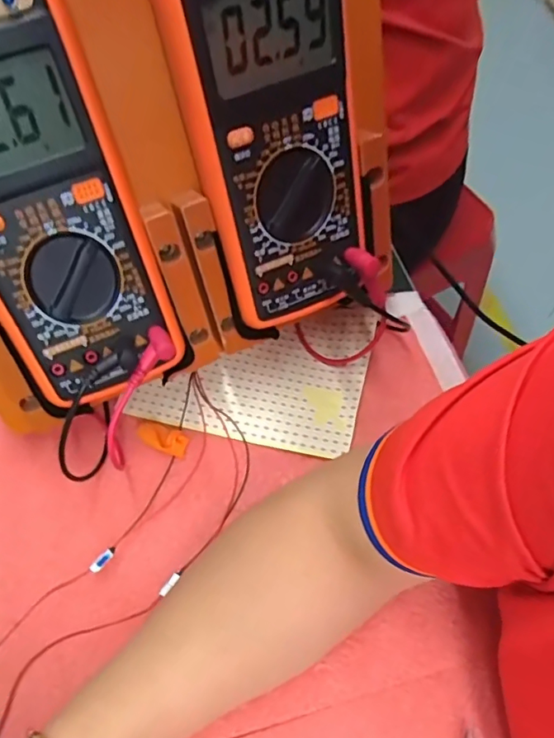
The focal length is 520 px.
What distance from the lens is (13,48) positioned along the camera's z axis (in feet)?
0.766

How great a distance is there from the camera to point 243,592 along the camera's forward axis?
241mm

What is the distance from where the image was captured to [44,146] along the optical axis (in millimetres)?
251

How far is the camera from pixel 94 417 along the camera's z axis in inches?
14.16

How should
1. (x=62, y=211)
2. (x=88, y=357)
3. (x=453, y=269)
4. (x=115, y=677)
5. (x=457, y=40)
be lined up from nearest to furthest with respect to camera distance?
(x=115, y=677)
(x=62, y=211)
(x=88, y=357)
(x=457, y=40)
(x=453, y=269)

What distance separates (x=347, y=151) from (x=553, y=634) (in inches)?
10.20

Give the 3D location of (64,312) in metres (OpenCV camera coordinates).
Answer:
(-0.111, -0.025, 0.278)

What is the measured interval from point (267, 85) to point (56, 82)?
0.095 meters

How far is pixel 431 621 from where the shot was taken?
28.9 centimetres

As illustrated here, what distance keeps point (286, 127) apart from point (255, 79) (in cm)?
2.5

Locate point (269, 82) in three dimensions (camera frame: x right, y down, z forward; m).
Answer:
(-0.005, -0.128, 0.280)

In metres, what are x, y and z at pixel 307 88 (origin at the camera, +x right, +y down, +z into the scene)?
(0.014, -0.129, 0.287)

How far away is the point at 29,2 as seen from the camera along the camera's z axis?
23.2cm

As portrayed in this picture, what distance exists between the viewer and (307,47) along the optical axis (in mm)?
282

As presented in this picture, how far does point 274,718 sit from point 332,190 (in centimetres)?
29.9

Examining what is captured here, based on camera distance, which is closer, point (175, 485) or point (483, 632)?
point (483, 632)

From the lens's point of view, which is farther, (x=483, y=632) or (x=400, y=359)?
(x=400, y=359)

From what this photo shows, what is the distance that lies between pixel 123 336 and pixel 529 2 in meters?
2.111

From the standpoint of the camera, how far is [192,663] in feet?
0.738

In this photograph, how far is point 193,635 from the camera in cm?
23.1

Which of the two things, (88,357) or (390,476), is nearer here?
(390,476)

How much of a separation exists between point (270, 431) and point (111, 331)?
5.00 inches

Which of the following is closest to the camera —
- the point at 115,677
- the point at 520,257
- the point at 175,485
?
the point at 115,677
